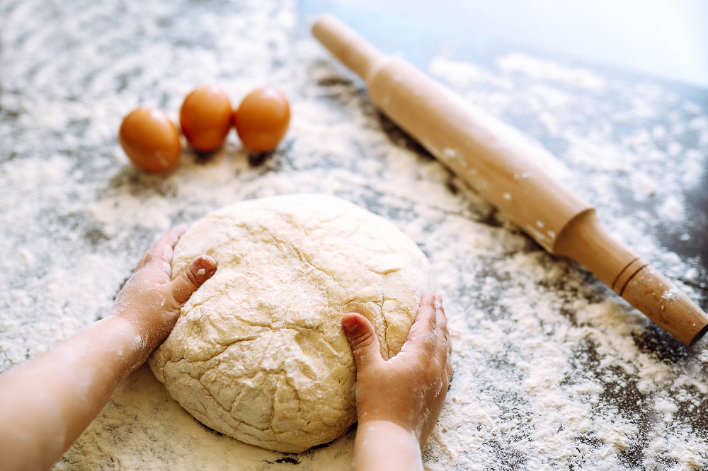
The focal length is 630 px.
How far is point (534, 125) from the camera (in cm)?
58.7
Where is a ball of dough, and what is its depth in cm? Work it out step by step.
Pixel: (285, 315)
Endpoints: (200, 419), (370, 213)
Size in pixels = √((370 − 200)² + (419 − 213)²) = 267 px
Actual size ≈ 16.6 cm
Distance = focal length × actual size / size in pixels = 630 × 16.6 / 267 = 39.2 cm
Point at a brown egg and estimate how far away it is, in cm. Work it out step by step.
Pixel: (206, 117)
Endpoints: (203, 150), (208, 85)
Size in pixels = √((208 − 203)² + (150 − 85)²) = 65 px
Actual size ≈ 5.5 cm
Distance = focal length × actual size / size in pixels = 630 × 5.5 / 65 = 53.3 cm
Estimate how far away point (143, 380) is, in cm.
41.9
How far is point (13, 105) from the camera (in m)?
0.58
